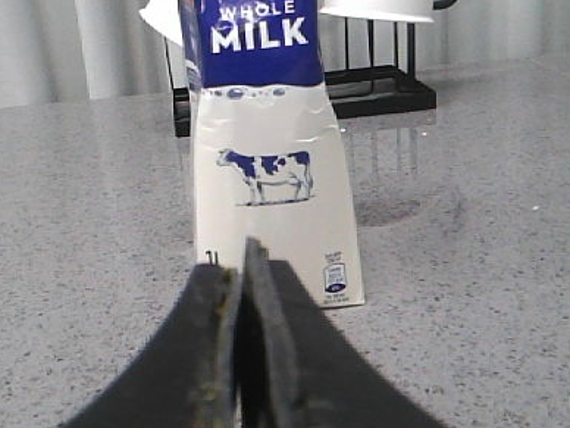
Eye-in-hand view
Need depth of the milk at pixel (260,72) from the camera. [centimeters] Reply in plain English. From the viewpoint of this photo, the milk at pixel (260,72) is 27.4 centimeters away.
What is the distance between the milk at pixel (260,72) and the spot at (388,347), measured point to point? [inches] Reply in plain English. The estimated distance from the spot at (388,347) to the milk at pixel (260,72) is 4.8 inches.
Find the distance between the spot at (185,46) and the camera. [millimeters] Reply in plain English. From the lens, the spot at (185,46) is about 299 millimeters away.
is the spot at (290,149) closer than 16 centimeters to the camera no
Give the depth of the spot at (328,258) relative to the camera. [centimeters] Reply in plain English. The estimated depth of the spot at (328,258) from the camera is 31.8 centimeters.
